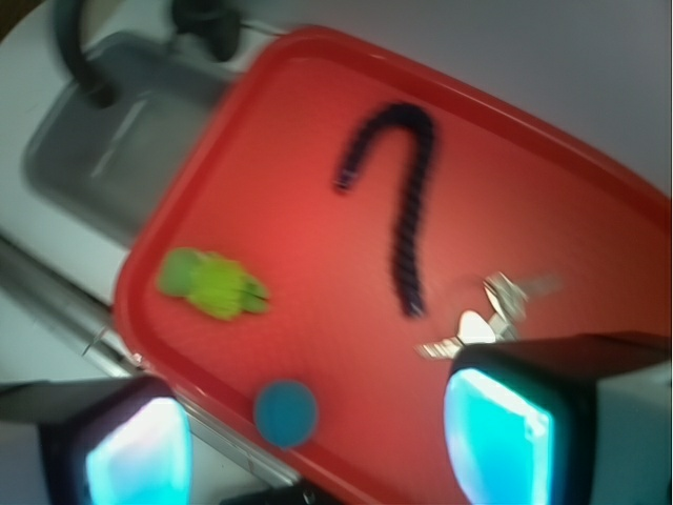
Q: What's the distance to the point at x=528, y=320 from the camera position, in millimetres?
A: approximately 243 mm
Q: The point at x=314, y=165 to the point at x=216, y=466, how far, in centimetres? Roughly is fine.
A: approximately 24 cm
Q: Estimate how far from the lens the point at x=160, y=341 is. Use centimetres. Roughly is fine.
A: approximately 26 cm
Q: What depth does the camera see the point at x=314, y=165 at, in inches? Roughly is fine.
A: approximately 11 in
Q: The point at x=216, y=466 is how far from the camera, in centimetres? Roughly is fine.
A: approximately 25 cm
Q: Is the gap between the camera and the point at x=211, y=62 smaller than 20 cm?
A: no
